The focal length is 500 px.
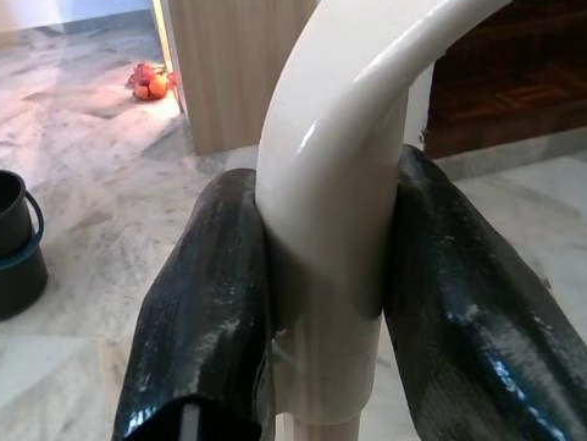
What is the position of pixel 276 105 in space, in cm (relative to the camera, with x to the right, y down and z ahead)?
(-0.2, -1.6, 7.0)

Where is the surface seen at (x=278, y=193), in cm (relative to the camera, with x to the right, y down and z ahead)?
(-0.2, -0.4, 6.9)

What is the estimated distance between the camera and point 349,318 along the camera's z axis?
83 mm

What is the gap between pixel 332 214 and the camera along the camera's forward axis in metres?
0.067

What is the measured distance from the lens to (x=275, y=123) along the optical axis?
0.069 m

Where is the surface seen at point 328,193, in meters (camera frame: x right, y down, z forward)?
(0.005, -0.004, 0.064)

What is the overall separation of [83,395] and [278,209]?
1067 mm

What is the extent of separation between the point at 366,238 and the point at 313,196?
0.038 feet

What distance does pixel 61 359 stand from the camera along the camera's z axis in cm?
105.0

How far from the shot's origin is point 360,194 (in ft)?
0.216

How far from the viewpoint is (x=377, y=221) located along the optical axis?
71 millimetres

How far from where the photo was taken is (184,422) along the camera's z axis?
90mm

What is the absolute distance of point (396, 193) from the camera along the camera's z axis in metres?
0.074

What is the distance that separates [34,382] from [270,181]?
113.4 cm

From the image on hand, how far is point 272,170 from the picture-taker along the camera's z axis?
69 millimetres
